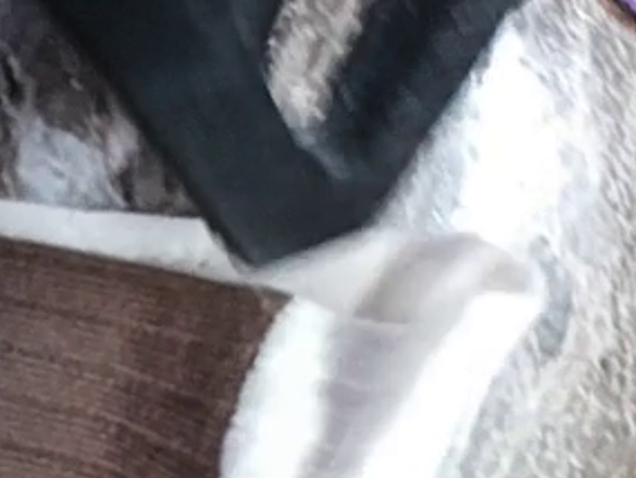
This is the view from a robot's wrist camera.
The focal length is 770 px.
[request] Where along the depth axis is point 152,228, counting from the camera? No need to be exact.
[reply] 10 centimetres
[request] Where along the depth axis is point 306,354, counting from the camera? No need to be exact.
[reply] 9 centimetres
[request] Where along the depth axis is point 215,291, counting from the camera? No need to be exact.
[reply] 10 centimetres
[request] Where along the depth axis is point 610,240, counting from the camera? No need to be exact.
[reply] 12 centimetres
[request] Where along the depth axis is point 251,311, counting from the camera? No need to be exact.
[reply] 10 centimetres
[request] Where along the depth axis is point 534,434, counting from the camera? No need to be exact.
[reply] 11 centimetres
